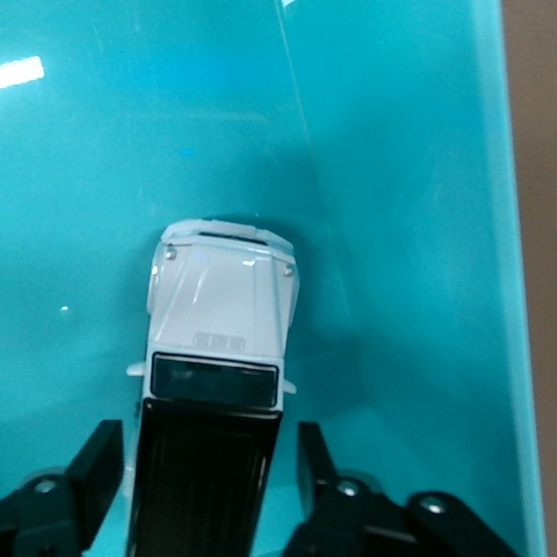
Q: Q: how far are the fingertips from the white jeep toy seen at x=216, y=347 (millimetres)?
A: 43
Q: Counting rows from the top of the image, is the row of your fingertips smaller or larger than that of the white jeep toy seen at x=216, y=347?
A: larger
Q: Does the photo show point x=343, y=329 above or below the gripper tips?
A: above
